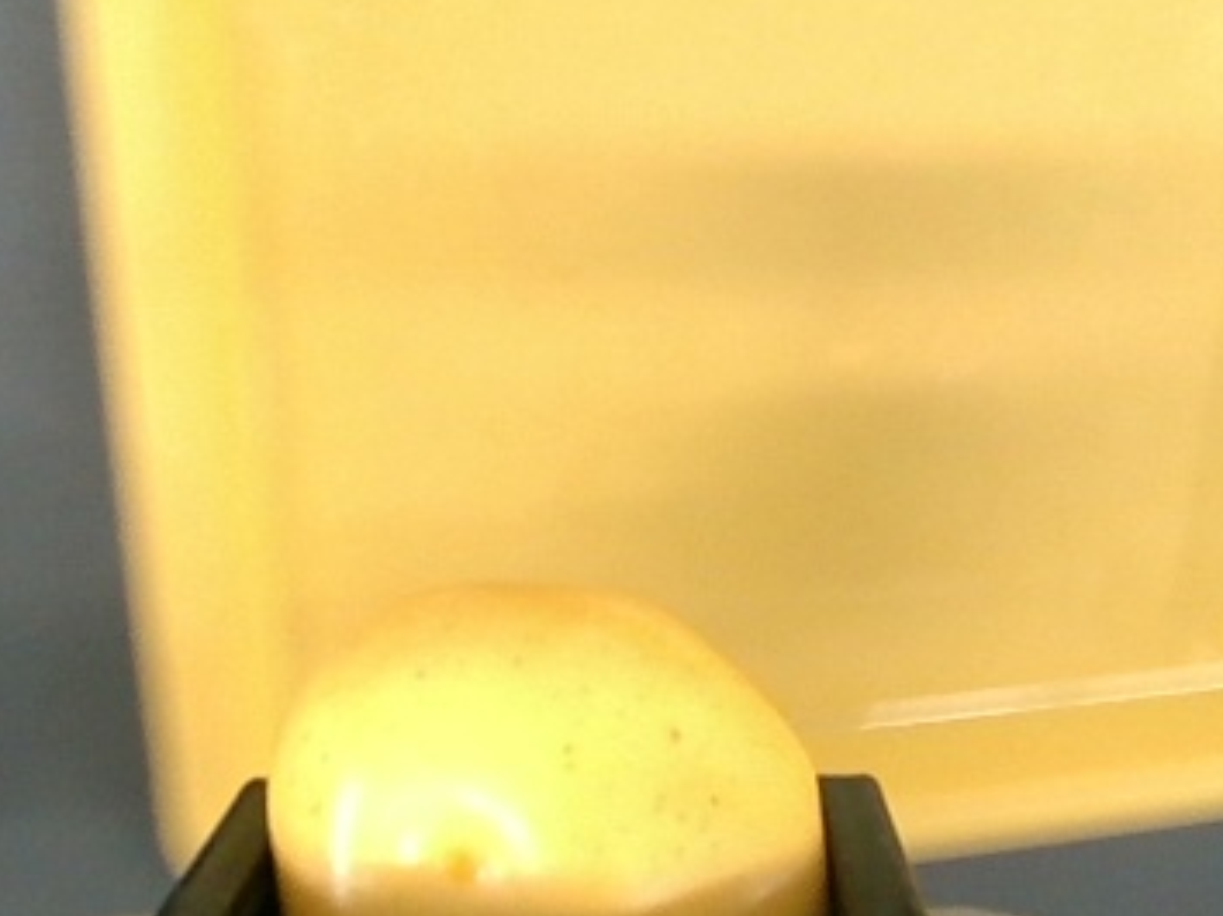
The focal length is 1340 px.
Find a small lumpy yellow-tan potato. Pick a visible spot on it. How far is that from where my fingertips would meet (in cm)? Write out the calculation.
Where the fingertips would meet: at (565, 898), depth ~ 16.4 cm
Small lumpy yellow-tan potato: at (551, 827), depth ~ 12.3 cm
Forward = object depth - fingertip depth = 12.3 - 16.4 = -4.1 cm
Right of the fingertips ~ 0.1 cm
Down from the fingertips ~ -2.2 cm
Total distance = sqrt(forward**2 + right**2 + down**2) = sqrt((-4.1)**2 + 0.1**2 + (-2.2)**2) = 4.7 cm
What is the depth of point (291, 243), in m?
0.292
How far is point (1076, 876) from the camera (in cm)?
41.0
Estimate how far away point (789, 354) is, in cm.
32.7
